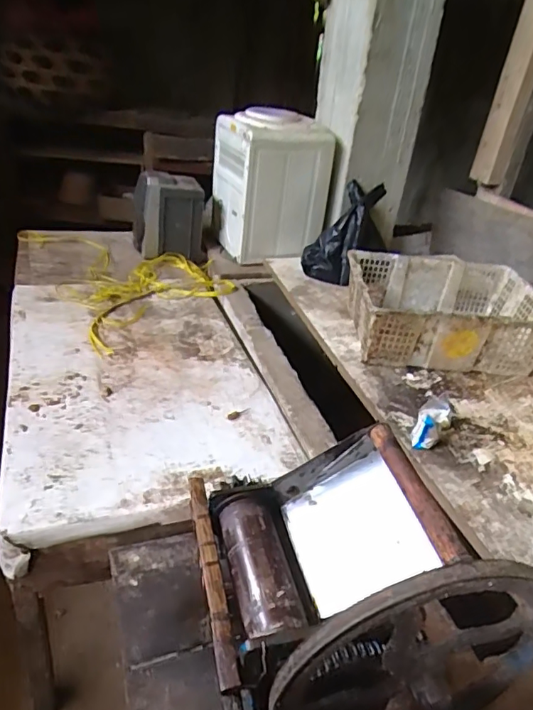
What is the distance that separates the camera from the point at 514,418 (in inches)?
44.61

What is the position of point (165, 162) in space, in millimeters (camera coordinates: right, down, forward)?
(-540, -1033, 2746)

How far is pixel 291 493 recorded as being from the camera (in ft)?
1.892

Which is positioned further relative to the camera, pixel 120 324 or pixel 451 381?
pixel 120 324

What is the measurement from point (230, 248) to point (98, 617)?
1140mm

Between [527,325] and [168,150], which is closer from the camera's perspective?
[527,325]

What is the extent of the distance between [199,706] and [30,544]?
0.374 m

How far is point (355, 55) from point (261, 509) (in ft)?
4.867

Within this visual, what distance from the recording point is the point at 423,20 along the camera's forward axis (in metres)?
1.449

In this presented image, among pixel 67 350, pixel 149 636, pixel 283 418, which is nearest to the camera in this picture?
pixel 149 636

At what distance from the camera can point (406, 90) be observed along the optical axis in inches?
61.40

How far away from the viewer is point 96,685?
1142 millimetres

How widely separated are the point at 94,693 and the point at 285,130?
158.9cm

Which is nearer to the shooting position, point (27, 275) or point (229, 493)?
point (229, 493)

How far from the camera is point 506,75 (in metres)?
1.662

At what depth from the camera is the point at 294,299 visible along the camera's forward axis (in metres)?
1.550

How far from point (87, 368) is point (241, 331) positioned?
0.410 metres

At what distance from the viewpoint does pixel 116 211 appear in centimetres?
267.7

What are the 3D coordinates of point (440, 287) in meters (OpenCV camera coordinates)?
(0.504, -0.196, 1.477)

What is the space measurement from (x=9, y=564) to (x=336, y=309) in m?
1.039

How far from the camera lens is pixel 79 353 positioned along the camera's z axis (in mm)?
1209

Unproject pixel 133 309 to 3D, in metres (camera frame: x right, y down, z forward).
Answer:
(-0.371, -0.128, 1.432)

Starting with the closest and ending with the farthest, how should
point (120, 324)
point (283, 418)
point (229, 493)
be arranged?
point (229, 493) < point (283, 418) < point (120, 324)
